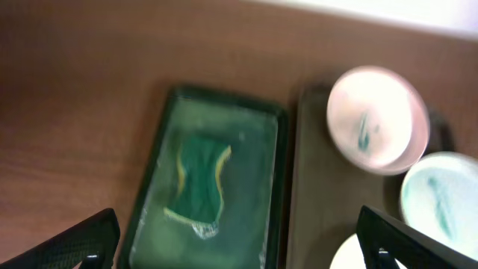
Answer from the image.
If the green tray located at column 161, row 149 were slid sideways to the farther side edge of the photo, which edge would it reach, left or right?
Right.
Should a hand pushing the sponge located at column 199, row 179 toward the gripper rest on its right side, camera's view?
No.
